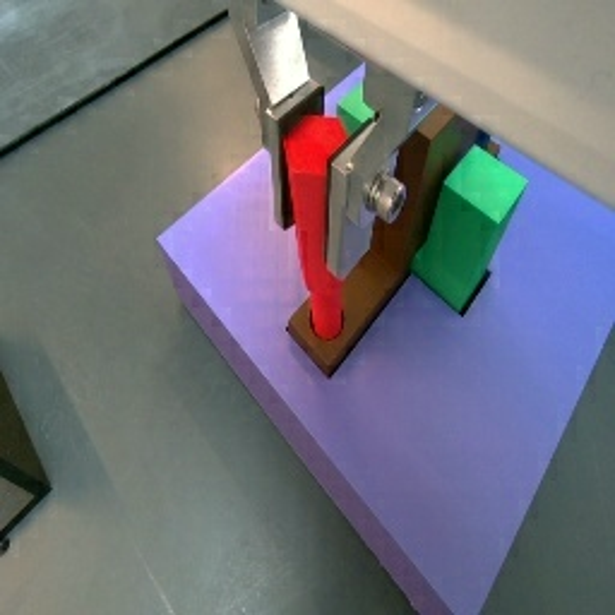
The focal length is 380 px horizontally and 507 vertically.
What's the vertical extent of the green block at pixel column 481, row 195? approx. 5.5 cm
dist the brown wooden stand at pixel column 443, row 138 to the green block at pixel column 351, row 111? approx. 6.0 cm
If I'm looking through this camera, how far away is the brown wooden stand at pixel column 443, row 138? approx. 16.6 cm
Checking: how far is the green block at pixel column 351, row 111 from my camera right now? approx. 20.8 cm
